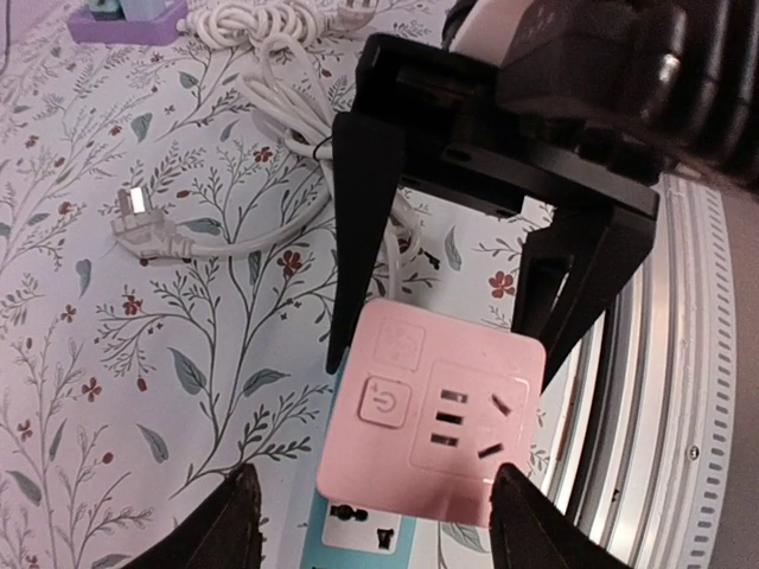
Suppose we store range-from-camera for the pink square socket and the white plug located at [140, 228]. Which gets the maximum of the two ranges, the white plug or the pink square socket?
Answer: The white plug
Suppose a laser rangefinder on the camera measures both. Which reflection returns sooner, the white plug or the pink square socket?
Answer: The pink square socket
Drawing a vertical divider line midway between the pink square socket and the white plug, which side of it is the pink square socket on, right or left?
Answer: Right
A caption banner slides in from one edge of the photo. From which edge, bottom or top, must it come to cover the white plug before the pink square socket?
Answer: Top
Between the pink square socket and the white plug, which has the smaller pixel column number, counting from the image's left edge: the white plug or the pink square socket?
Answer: The white plug
